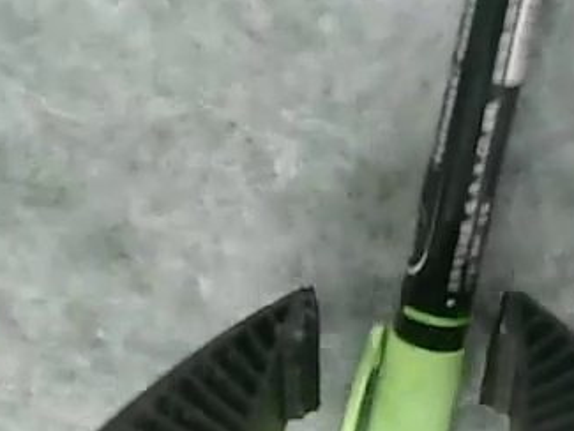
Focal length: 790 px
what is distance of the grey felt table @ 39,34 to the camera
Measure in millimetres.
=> 120 millimetres.
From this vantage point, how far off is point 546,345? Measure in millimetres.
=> 109 millimetres.
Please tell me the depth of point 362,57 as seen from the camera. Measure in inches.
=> 4.6 inches.
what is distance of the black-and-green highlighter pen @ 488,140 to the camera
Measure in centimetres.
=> 11.0 centimetres.
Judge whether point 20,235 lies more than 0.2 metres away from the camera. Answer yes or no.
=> No.
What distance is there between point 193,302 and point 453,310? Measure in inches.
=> 1.6 inches.
